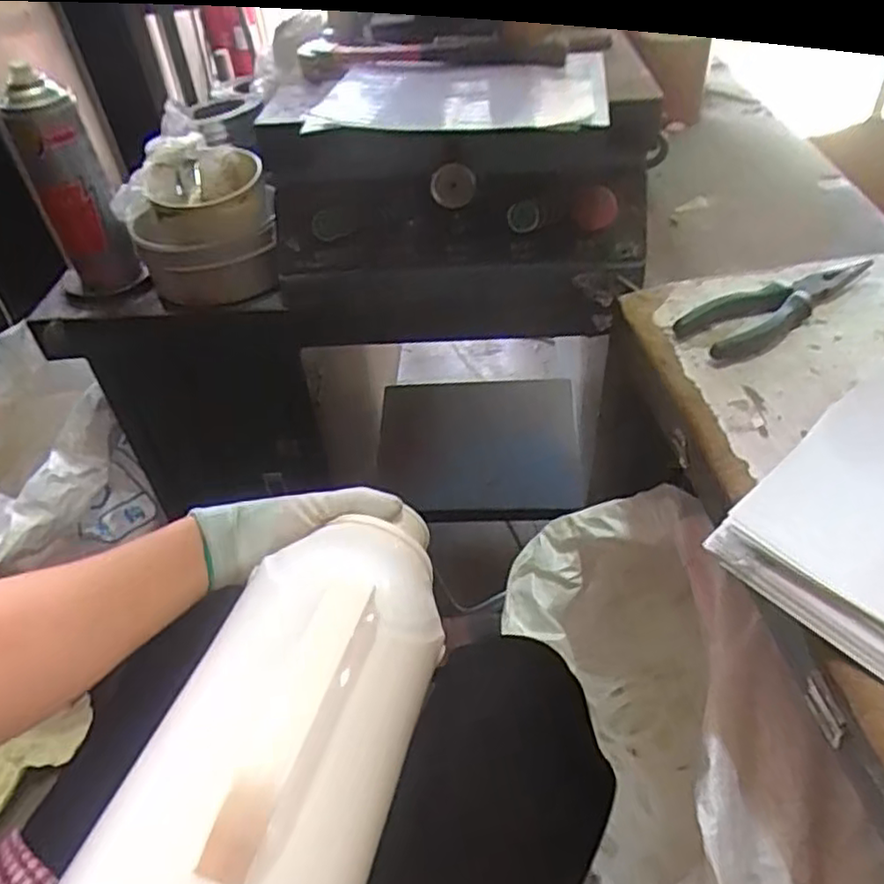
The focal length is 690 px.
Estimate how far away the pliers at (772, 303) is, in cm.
53.5
